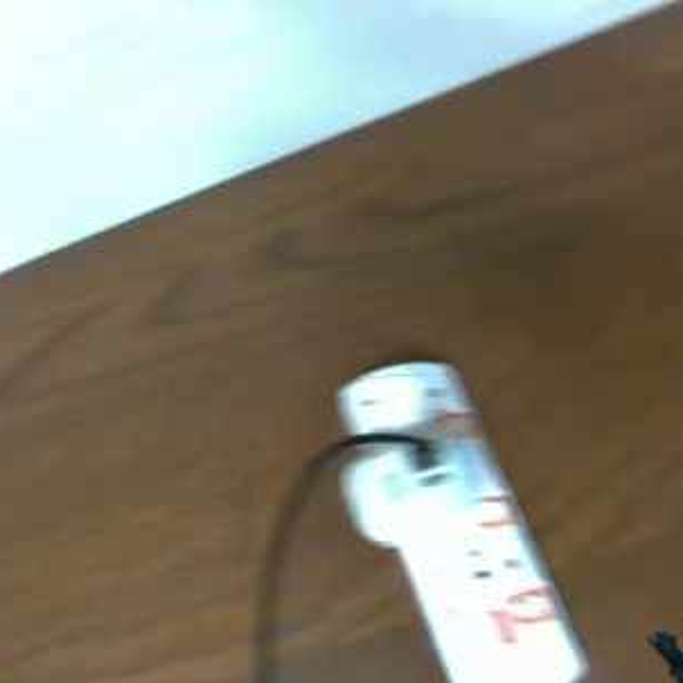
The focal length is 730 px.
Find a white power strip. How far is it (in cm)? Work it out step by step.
Pixel: (440, 510)
Endpoints: (421, 612), (540, 557)
Apparent size = √((540 − 421)² + (612 − 557)²) = 131 px
True size ≈ 7.2 cm
Depth = focal length × true size / apparent size = 730 × 7.2 / 131 = 40.1 cm
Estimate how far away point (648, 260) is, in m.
0.46
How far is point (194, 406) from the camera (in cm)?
49.7
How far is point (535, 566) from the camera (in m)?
0.40
